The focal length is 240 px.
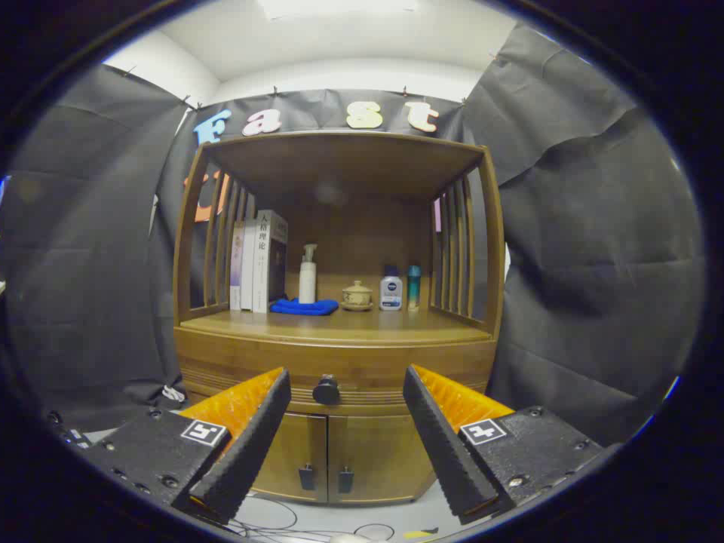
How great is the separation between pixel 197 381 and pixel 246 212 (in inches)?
21.52

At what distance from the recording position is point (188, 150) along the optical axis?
3.170ft

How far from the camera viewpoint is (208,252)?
428 mm

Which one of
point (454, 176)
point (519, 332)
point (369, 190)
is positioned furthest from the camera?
point (519, 332)

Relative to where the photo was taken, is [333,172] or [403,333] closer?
[403,333]

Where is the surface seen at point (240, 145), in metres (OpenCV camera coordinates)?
(-0.221, -0.273, 0.351)

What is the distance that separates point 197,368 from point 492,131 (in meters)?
1.526

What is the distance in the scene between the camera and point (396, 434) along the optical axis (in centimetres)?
31.2

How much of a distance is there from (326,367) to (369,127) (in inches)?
54.10

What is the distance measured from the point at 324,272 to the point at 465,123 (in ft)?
4.399

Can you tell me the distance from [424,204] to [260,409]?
2.441ft

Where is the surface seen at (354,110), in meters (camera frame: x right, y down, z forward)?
(-0.030, -1.119, 1.151)

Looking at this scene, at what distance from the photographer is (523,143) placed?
740 mm

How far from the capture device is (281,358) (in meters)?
0.320

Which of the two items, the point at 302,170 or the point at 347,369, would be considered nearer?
the point at 347,369

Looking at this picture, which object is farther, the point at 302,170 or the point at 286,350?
the point at 302,170

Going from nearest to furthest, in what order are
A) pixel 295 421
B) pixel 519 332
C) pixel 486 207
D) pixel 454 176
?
pixel 295 421 → pixel 486 207 → pixel 454 176 → pixel 519 332

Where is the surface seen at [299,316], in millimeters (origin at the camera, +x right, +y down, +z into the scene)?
(-138, 113, 513)

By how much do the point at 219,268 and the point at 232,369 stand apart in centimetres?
28.4

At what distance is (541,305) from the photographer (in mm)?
722

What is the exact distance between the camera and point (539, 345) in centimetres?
67.0

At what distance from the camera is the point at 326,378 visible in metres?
0.306

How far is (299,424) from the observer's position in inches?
11.94
